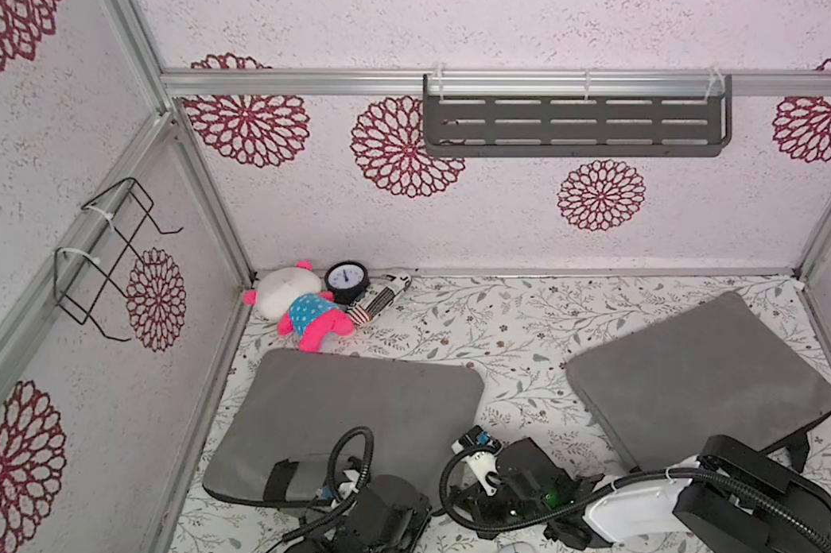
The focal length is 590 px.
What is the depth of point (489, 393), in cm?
105.2
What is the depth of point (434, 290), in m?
1.216
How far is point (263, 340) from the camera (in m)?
1.133
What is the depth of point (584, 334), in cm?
114.0
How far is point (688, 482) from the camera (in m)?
0.549
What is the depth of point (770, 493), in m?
0.526
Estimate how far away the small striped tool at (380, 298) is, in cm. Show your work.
Physical span ~ 14.8 cm
Endpoints: (350, 320), (409, 275)
Span in pixels = sqrt((409 - 350)**2 + (320 - 275)**2) = 74 px
Distance from the camera = focal length * physical span / span in pixels = 590 * 14.8 / 74 = 118.0 cm
